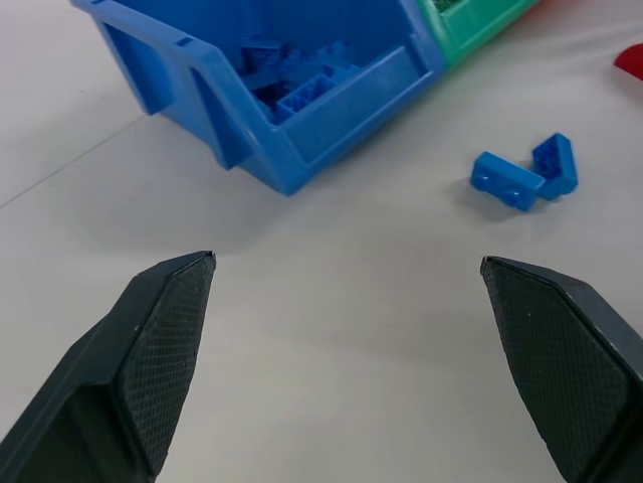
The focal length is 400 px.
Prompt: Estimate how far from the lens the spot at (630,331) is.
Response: About 6.4cm.

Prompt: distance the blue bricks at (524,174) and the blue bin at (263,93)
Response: About 16.6cm.

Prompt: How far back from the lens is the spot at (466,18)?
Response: About 22.2cm.

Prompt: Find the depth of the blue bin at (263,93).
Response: About 25.8cm.

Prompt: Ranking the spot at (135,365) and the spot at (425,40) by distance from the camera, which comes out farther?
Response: The spot at (425,40).

